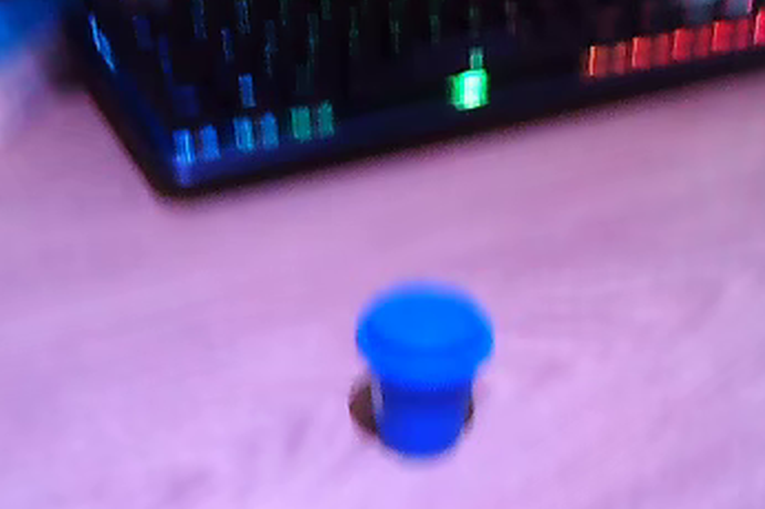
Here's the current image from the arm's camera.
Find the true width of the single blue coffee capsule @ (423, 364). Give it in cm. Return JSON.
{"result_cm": 2.8}
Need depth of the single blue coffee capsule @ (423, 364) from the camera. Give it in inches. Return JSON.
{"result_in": 9.9}
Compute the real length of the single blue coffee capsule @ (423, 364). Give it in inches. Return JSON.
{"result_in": 1.9}
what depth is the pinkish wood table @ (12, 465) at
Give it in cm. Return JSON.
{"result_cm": 27.6}
